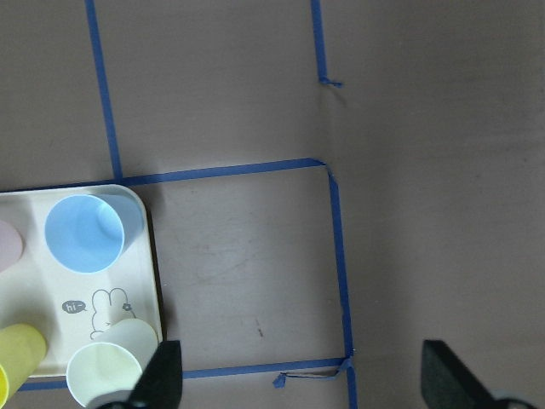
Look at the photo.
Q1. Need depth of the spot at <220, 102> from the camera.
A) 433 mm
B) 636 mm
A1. A) 433 mm

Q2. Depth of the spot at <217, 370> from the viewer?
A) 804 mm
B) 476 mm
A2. B) 476 mm

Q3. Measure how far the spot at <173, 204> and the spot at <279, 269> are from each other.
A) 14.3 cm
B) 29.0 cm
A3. A) 14.3 cm

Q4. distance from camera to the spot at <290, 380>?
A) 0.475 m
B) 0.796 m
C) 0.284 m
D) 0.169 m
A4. A) 0.475 m

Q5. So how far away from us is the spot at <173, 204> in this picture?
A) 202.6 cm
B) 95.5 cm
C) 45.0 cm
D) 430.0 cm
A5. C) 45.0 cm

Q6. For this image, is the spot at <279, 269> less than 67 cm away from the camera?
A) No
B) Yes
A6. B) Yes

